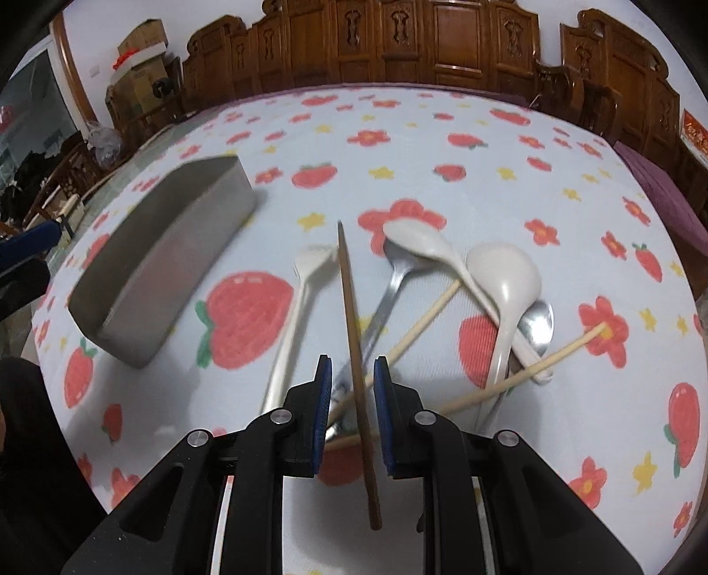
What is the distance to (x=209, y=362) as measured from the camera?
16.3cm

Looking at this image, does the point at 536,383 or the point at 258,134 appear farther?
the point at 258,134

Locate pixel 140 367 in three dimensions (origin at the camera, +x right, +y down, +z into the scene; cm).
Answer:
(-17.0, 5.5, 16.5)

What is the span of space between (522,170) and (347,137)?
0.743 ft

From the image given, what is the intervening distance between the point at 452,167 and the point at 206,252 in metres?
0.253

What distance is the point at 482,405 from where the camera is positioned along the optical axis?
126mm

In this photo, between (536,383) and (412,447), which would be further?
(536,383)

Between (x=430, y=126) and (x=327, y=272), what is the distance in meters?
0.291

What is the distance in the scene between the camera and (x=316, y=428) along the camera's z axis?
76mm

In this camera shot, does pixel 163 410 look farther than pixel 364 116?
No

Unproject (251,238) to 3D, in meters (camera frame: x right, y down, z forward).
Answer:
(-0.090, -0.053, 0.226)

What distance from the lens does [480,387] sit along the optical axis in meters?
0.133

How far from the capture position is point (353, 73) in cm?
93.5

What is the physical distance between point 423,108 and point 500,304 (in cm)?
40.5

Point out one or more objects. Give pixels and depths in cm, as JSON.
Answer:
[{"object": "white plastic fork", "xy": [292, 310], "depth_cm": 17.5}, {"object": "metal spoon", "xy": [394, 274], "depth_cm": 17.3}, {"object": "tray", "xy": [177, 248], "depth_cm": 17.4}]

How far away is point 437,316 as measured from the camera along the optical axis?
0.161m

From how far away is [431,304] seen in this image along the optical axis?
0.544 ft

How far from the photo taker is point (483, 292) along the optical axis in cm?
14.8
